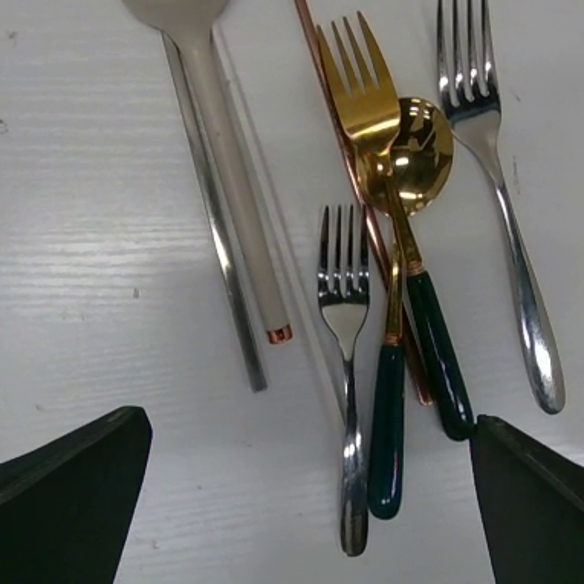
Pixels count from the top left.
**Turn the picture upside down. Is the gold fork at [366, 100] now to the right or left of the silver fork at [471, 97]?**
right

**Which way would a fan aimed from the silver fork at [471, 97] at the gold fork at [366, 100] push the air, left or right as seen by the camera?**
left

